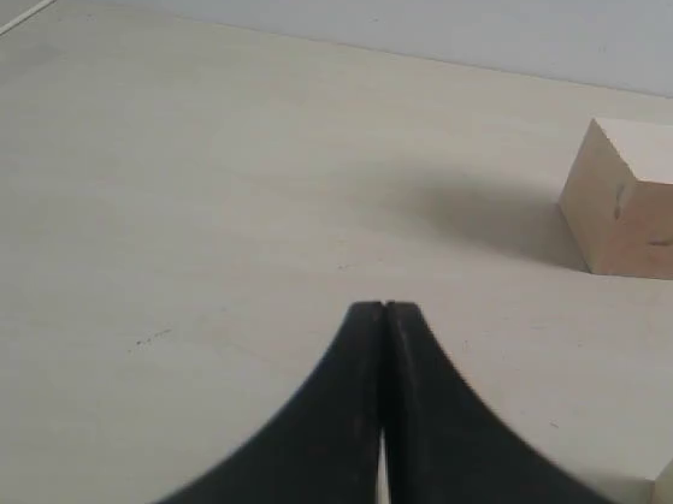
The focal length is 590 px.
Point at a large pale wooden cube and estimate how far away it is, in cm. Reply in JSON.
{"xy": [650, 201], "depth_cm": 37.2}
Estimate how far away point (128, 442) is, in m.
0.267
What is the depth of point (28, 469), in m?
0.251
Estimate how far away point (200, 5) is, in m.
0.647
